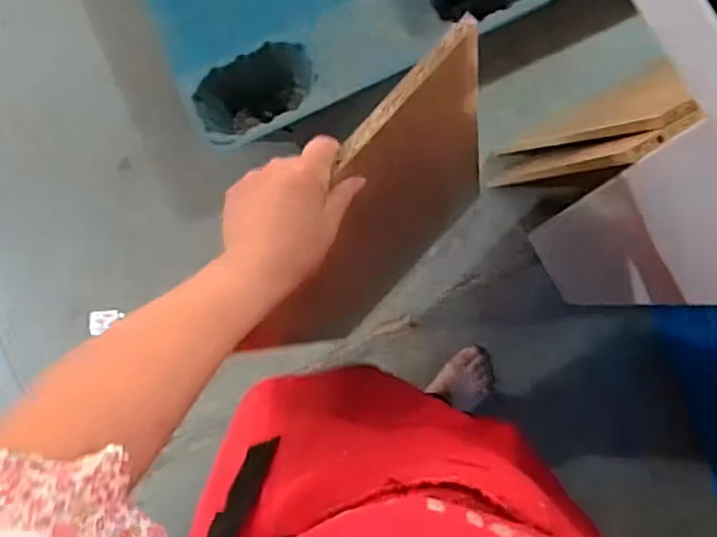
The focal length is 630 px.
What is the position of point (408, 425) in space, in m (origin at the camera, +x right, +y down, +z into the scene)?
(0.044, 0.139, 0.561)

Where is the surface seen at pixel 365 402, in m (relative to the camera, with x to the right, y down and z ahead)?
(0.007, 0.132, 0.627)

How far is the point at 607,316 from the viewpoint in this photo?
1173 mm

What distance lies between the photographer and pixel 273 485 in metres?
0.495

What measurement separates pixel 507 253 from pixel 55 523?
107.9cm

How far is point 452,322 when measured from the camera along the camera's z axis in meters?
1.271

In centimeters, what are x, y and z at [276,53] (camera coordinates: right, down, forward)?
(-15.9, -41.9, 123.3)

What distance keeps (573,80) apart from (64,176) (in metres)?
1.096

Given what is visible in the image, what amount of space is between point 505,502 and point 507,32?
1012 millimetres

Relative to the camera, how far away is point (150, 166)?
138.8 cm

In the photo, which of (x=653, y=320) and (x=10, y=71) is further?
(x=10, y=71)

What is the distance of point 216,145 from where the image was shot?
1.190 meters

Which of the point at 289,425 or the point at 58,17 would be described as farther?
the point at 58,17

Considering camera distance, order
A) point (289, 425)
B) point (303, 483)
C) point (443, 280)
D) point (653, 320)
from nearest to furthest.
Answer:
1. point (303, 483)
2. point (289, 425)
3. point (653, 320)
4. point (443, 280)

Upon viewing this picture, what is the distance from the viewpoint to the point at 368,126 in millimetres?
475

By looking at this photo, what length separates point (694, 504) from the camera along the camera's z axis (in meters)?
1.127

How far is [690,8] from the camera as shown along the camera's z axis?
334 millimetres

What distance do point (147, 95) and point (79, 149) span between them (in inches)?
8.65

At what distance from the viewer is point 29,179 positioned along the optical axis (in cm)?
139.6

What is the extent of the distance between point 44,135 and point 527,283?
108.5cm

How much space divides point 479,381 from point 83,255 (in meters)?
0.903

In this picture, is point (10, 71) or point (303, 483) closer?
point (303, 483)

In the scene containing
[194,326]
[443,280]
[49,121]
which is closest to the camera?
[194,326]
